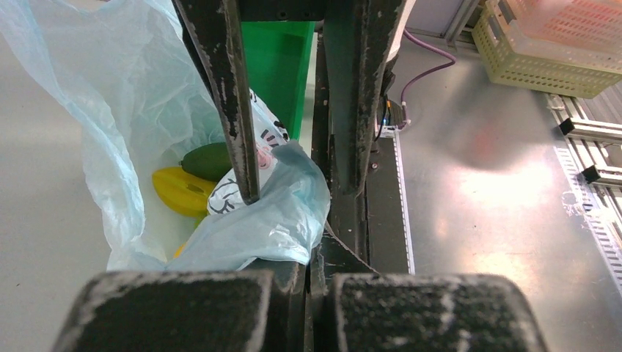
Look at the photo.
Q: What's farther from the viewpoint: pixel (87,240) or pixel (554,251)?
A: Pixel (554,251) is the farther one.
Q: Say the depth of pixel (437,42). Give it in centimetres.
A: Somewhere near 78.2 centimeters.
Q: Find the distance between pixel (576,307) and the camera. Give it in centimetres.
A: 47.0 centimeters.
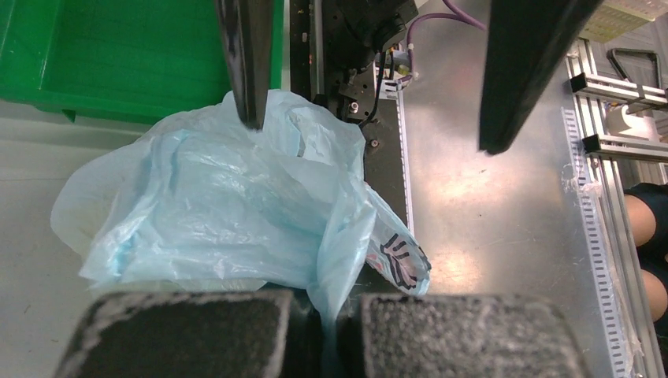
Q: What's farther from the viewpoint: pixel (378,352) or pixel (57,254)?
A: Pixel (57,254) is the farther one.
Q: Say the depth of pixel (624,313). Give it in centimetres.
A: Somewhere near 55.6 centimeters.
Q: Find the distance between pixel (388,172) and the camera. Give it in centimetres.
A: 45.6 centimeters.
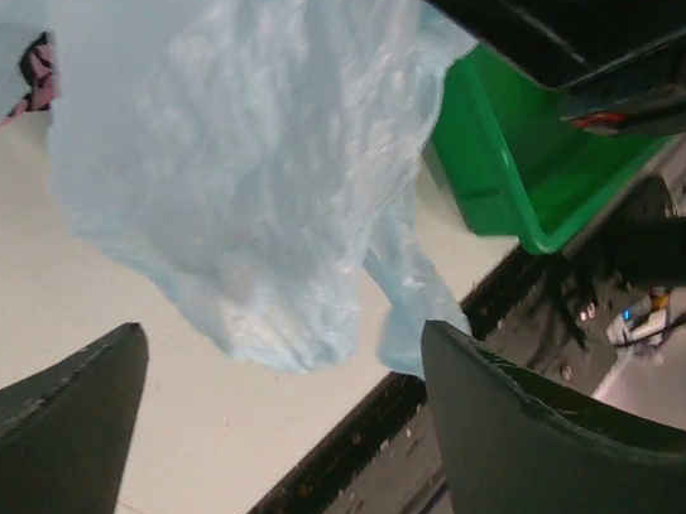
Q: What's farther from the viewpoint: pixel (639,53) or pixel (393,485)?
A: Pixel (393,485) is the farther one.
Q: Say the depth of pixel (456,169). Give it in centimetres.
A: Somewhere near 39.3 centimeters.
Q: Find the distance between pixel (191,182) and the camera. Give it in centimetres.
A: 13.8 centimeters.
